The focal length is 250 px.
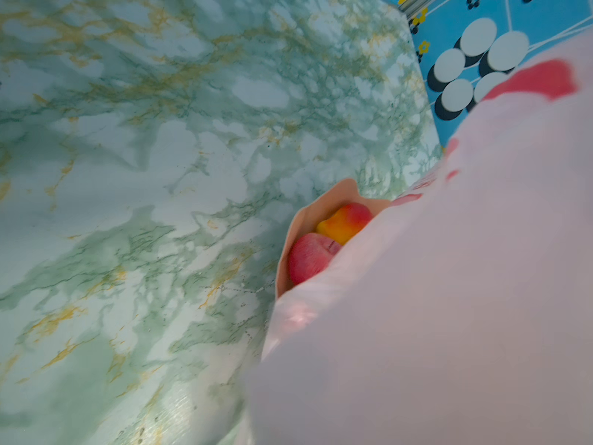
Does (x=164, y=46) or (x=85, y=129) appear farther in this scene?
(x=164, y=46)

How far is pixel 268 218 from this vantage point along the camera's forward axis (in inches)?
11.96

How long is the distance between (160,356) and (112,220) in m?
0.115

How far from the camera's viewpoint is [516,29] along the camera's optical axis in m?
0.526

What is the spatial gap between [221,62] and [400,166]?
0.386m

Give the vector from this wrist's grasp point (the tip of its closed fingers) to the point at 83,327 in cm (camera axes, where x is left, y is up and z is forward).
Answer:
(16.2, -2.7, 10.1)

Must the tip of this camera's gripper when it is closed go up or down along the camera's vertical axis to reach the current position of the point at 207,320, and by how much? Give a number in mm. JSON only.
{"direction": "down", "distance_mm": 42}

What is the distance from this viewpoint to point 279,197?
317 mm

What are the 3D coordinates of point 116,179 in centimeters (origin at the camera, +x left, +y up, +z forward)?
(15.3, 3.5, 21.9)

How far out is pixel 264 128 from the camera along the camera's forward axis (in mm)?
315

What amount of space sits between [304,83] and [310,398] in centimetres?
38.5

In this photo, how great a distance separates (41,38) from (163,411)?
297 millimetres

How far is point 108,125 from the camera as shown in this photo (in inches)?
8.62

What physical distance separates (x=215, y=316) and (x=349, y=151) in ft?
1.001

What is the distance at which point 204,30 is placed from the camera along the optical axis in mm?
281

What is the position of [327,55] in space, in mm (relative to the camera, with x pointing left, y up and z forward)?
(-53, 268, 409)

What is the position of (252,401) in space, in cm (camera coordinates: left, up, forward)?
(1.7, -6.5, 10.3)

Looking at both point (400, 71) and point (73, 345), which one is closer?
point (73, 345)

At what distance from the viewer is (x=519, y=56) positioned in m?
0.535

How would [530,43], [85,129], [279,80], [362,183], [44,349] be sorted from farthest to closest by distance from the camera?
[530,43]
[362,183]
[279,80]
[85,129]
[44,349]

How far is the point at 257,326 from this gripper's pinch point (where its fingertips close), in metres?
0.198

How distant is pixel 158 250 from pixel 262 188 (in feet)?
0.415

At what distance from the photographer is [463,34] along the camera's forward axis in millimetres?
600

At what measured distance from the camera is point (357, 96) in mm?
449

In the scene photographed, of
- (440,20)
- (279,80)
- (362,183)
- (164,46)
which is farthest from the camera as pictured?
(440,20)

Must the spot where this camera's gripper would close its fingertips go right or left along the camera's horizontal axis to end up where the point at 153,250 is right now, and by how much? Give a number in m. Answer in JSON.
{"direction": "left", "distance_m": 0.130}

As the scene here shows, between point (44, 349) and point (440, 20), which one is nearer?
point (44, 349)
